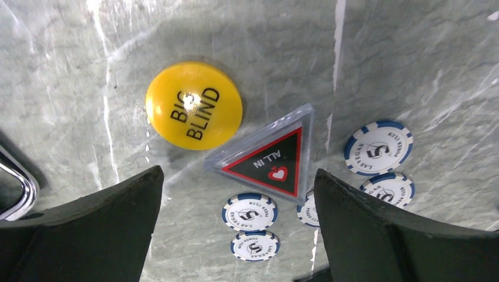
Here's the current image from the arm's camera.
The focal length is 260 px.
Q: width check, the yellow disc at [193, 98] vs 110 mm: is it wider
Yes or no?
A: No.
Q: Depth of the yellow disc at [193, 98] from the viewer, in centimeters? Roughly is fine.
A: 13 cm.
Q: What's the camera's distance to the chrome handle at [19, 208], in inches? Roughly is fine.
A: 6 in.
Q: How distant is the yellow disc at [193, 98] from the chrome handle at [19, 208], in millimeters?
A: 135 mm.
